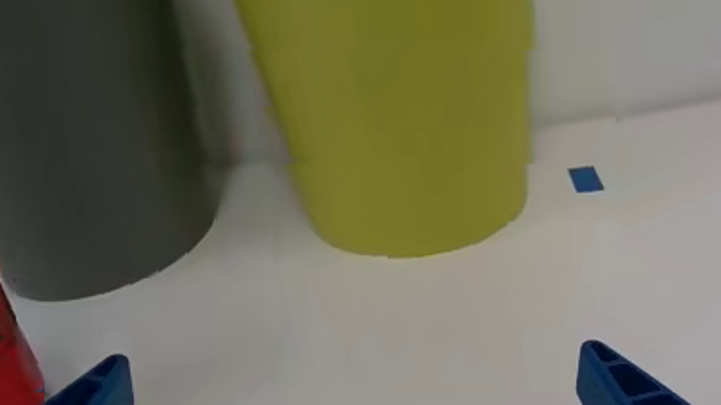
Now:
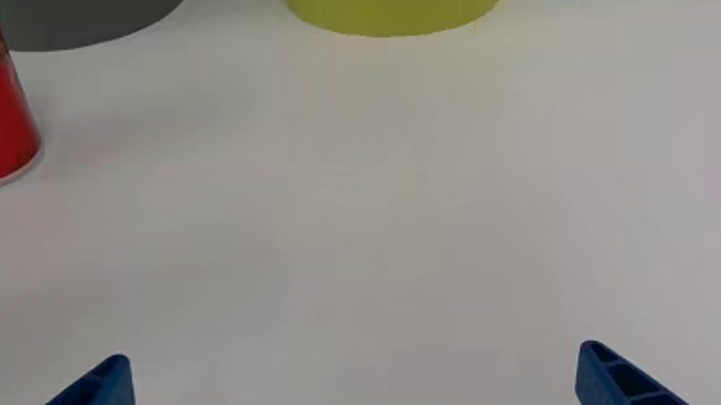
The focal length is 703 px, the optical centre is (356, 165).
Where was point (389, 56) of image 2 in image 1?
[414, 280]
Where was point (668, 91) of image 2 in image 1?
[715, 304]
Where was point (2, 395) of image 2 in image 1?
out of view
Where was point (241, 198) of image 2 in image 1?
out of view
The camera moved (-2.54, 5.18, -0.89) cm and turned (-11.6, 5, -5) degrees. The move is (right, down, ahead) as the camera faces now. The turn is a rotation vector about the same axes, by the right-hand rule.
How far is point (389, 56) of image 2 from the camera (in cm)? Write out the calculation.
Match in image 1: (414, 280)
Lens distortion: small
Without the rotation = (414, 280) rotated by (11.6, -5, 5) degrees = (348, 138)
Shift in y = 138 - 56 = 82 px
Pixels from centre = 138 - 165 = -27 px
Depth = (focal length * move down - pixels from centre * move ahead) / shift = (703 * 5.18 - (-27) * (-0.89)) / 82 = (3641.54 - 24.03) / 82 = 3617.51 / 82 = 44.1 cm
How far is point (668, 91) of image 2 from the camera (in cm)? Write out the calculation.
Match in image 1: (715, 304)
Lens distortion: small
Without the rotation = (715, 304) rotated by (11.6, -5, 5) degrees = (627, 184)
Shift in y = 184 - 91 = 93 px
Pixels from centre = 184 - 165 = 19 px
Depth = (focal length * move down - pixels from centre * move ahead) / shift = (703 * 5.18 - 19 * (-0.89)) / 93 = (3641.54 - (-16.91)) / 93 = 3658.45 / 93 = 39.3 cm
